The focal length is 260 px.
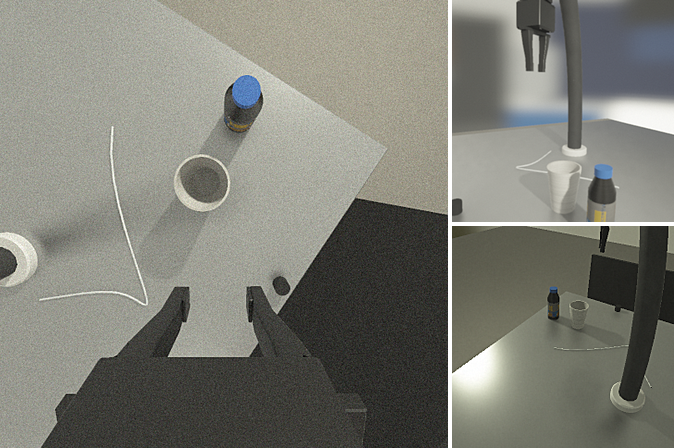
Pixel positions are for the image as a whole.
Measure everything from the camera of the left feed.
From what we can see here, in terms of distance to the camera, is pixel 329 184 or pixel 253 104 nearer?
pixel 253 104

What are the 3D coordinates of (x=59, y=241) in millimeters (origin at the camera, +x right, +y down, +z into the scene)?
(-278, 30, 432)

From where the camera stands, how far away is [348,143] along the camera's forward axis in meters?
0.40

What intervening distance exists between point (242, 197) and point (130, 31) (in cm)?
29.3

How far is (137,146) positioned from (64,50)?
16.8cm

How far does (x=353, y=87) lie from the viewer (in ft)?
4.00

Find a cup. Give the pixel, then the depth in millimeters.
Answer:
(202, 183), 411 millimeters

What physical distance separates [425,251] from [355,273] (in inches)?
8.30

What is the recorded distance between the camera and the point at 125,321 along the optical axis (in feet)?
1.51

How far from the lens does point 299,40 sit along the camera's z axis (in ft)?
3.87

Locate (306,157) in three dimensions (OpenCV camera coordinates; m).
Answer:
(0.130, -0.106, 0.407)

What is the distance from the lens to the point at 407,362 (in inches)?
19.66

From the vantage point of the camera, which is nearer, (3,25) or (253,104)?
(253,104)

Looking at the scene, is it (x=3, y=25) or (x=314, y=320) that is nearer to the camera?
(x=3, y=25)

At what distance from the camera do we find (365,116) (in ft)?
4.08

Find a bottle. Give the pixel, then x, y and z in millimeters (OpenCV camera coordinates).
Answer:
[242, 104], at (20, -128, 272)

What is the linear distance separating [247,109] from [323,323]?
2.357ft

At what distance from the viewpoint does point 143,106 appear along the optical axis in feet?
1.29

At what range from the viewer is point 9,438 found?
51.0 cm

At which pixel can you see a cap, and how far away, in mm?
(281, 285), 425 mm
